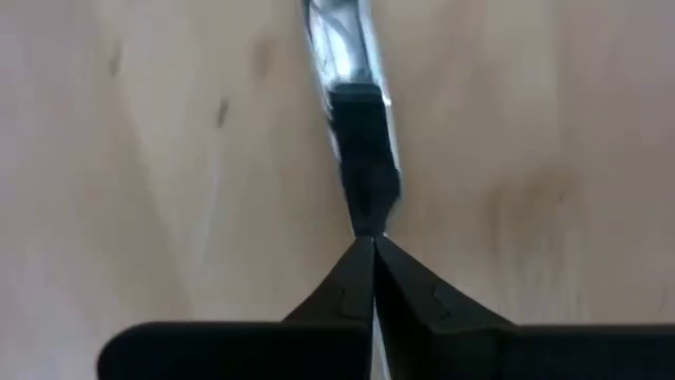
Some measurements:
What depth does the camera see the spot at pixel (628, 82) at? A rough figure will do.
Answer: ~10cm
How far away from the viewer does the spot at pixel (281, 80) sit? A rough figure will do.
Answer: ~11cm
20cm: is the spot at pixel (464, 147) farther than that from the camera?
Answer: nope
How much distance separates the camera from the spot at pixel (264, 36)? A rough figure will do.
Answer: ~11cm
